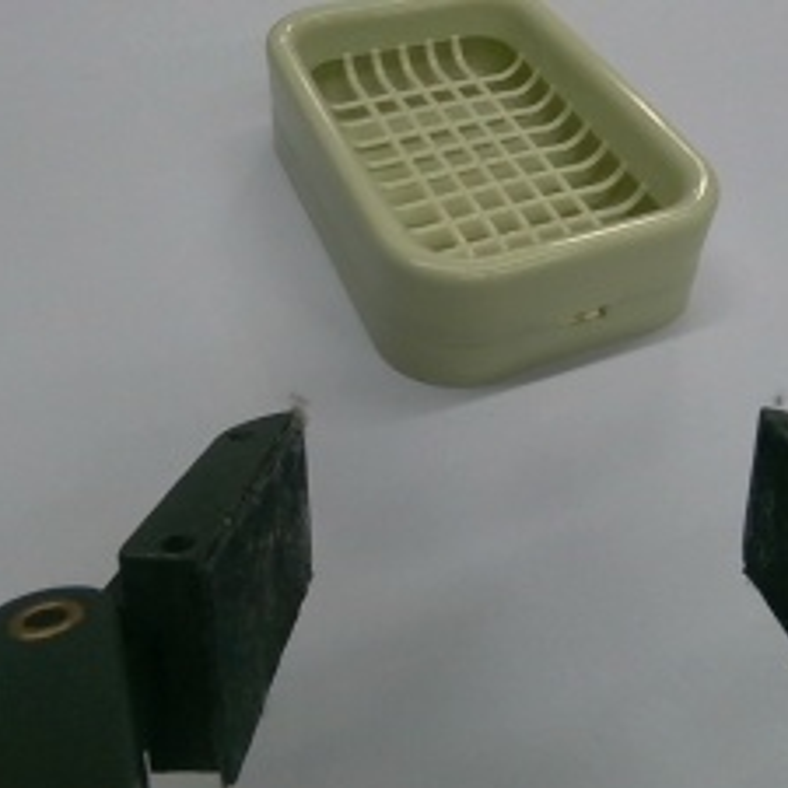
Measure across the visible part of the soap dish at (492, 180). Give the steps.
Actual size ≈ 8.9 cm
Edges: (326, 247), (629, 92)
Size in pixels = √((629 - 326)² + (247 - 92)²) = 340 px
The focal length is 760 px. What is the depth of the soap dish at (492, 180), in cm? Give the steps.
Depth = focal length · actual size / size in pixels = 760 · 8.9 / 340 = 19.9 cm
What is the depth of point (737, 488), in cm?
16.5
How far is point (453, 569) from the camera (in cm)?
14.9
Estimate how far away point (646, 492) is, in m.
0.163
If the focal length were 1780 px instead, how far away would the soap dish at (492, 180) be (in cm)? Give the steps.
Depth = focal length · actual size / size in pixels = 1780 · 8.9 / 340 = 46.6 cm
